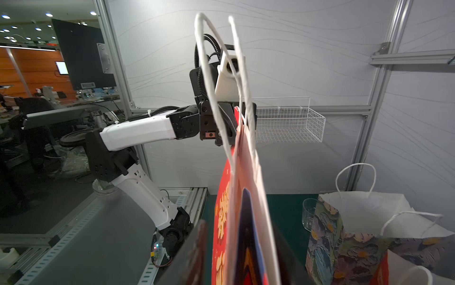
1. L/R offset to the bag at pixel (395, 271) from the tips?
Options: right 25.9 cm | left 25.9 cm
right 25.9 cm
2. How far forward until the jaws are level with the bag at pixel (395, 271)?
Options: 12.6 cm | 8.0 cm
8.0 cm
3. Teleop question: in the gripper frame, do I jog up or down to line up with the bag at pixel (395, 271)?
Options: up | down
down
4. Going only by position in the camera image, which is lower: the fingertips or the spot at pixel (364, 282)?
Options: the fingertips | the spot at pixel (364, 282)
the spot at pixel (364, 282)
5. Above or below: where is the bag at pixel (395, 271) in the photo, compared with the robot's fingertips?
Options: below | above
below
